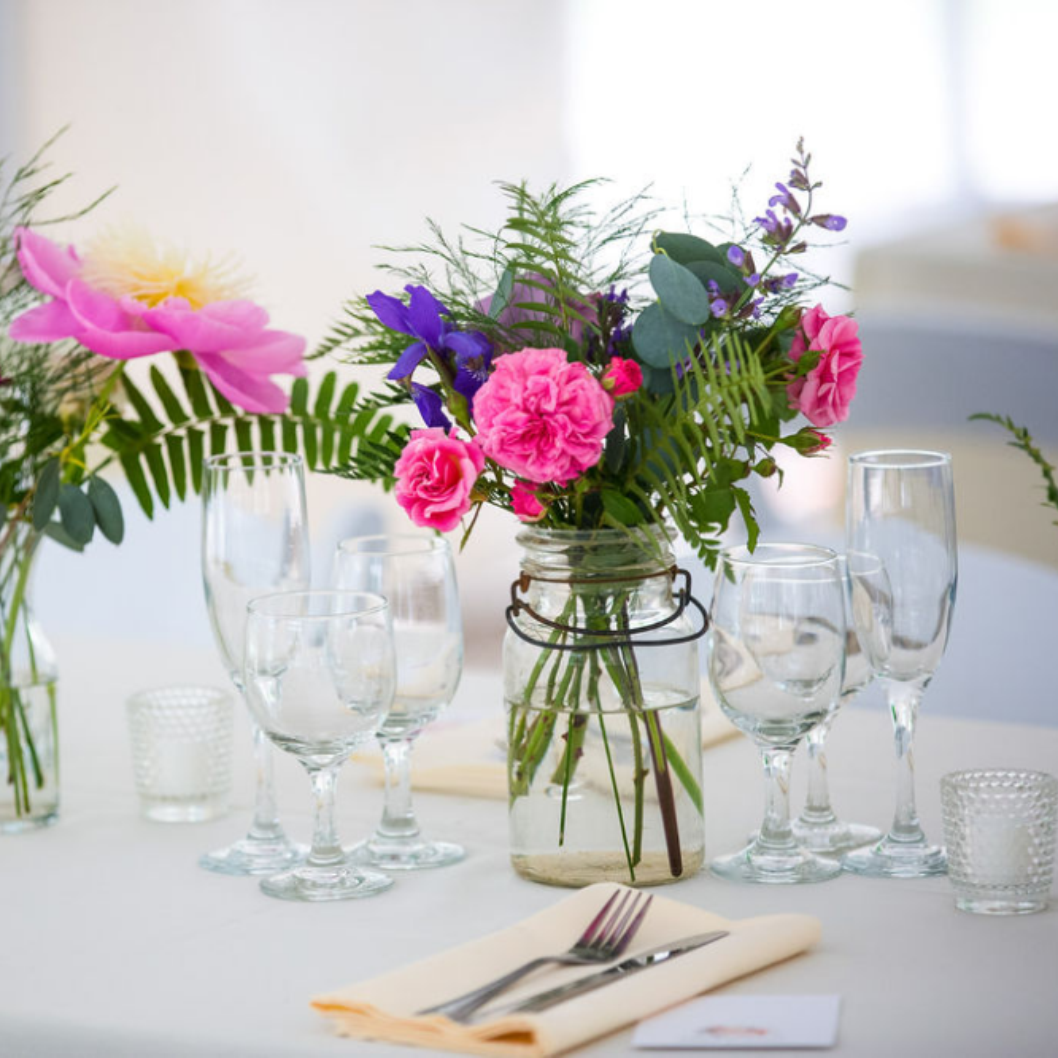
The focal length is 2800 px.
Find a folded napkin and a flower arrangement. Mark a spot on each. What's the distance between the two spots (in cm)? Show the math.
Folded napkin: pixel (580, 1012), depth ≈ 120.0 cm
Flower arrangement: pixel (604, 426), depth ≈ 130.2 cm
Gap across the image ≈ 25.6 cm
Depth gap = 130.2 - 120.0 = 10.2 cm
Straight-line distance = √(gap across the image² + depth gap²) = √(25.6² + 10.2²) = 27.6 cm
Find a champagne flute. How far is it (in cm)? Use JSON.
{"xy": [229, 585], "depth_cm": 145.2}
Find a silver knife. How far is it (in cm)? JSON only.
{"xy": [615, 973], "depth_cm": 124.9}
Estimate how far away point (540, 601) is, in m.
1.384
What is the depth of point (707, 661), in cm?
137.1
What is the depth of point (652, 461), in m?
1.349
